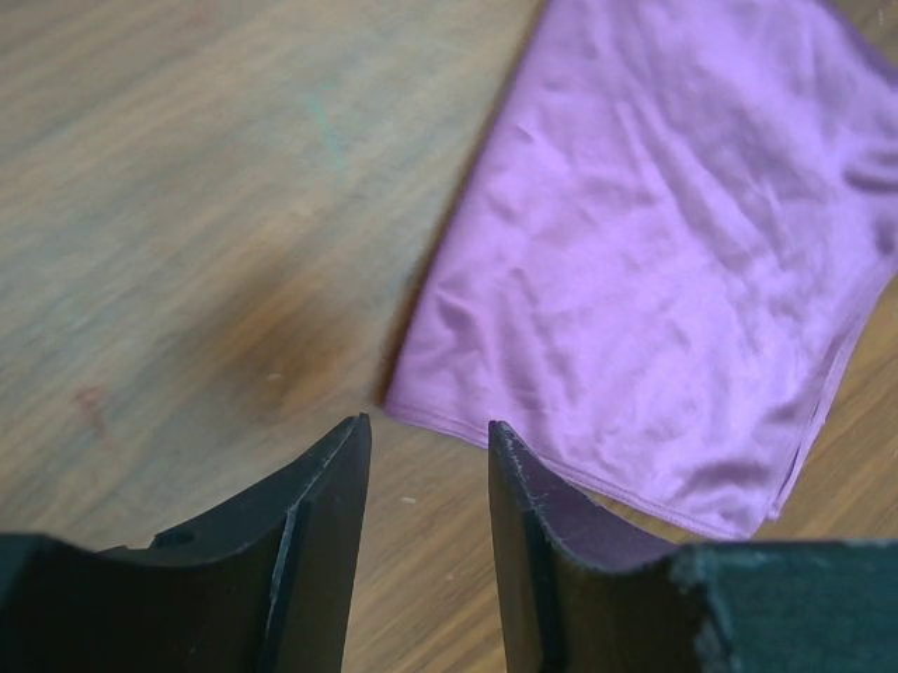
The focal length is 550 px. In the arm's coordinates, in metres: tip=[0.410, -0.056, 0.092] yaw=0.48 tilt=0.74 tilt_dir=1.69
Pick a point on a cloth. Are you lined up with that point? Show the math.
Cloth: pixel (665, 262)
Going straight down, the gripper lands at: (375, 371)
Error right in the picture: about 0.140 m
Error up in the picture: about 0.044 m
Picture right, in the arm's axes = (cos(yaw), sin(yaw)) = (cos(0.48), sin(0.48)) = (0.887, 0.462)
Picture up, in the arm's axes = (-sin(yaw), cos(yaw)) = (-0.462, 0.887)
Move = error right * picture right + error up * picture up = 0.140 * (0.887, 0.462) + 0.044 * (-0.462, 0.887) = (0.104, 0.104) m
Target = tip + move = (0.410, -0.056) + (0.104, 0.104) = (0.514, 0.048) m
Distance to move = sqrt(0.104^2 + 0.104^2) = 0.147 m
Lined up (within 0.02 m)? 0.147 >= 0.02, so no
